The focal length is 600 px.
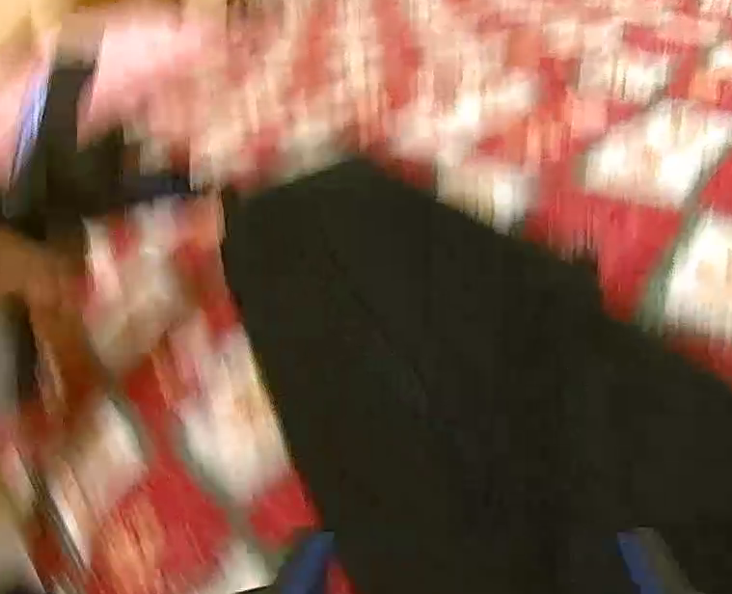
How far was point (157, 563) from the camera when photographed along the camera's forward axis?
239 mm

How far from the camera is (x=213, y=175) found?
604 millimetres

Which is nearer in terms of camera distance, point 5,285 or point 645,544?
point 645,544

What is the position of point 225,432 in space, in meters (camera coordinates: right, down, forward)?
(-0.073, 0.066, 0.290)

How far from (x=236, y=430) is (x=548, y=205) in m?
0.222

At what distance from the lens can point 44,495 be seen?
12.01 inches

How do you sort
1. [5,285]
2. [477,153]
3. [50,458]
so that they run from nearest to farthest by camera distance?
1. [5,285]
2. [50,458]
3. [477,153]

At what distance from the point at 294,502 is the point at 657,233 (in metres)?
0.230

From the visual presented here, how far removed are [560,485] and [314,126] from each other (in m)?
0.500

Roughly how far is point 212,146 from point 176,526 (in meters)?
0.537

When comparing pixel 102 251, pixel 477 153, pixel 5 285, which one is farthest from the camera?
pixel 102 251

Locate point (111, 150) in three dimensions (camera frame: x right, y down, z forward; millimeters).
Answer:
(-146, -86, 310)

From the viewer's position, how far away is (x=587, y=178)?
36.1cm

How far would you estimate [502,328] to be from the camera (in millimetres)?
265

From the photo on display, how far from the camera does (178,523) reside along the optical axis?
0.254 metres

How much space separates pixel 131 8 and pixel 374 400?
180.8 centimetres

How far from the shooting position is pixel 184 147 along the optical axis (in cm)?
74.0

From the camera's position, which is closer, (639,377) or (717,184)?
(639,377)

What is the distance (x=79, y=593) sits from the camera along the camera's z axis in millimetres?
240

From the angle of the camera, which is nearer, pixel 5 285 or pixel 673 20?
pixel 5 285

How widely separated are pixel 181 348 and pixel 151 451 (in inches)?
3.15

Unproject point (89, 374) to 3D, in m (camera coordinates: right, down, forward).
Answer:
(-0.197, 0.047, 0.384)

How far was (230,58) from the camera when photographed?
120.1 centimetres
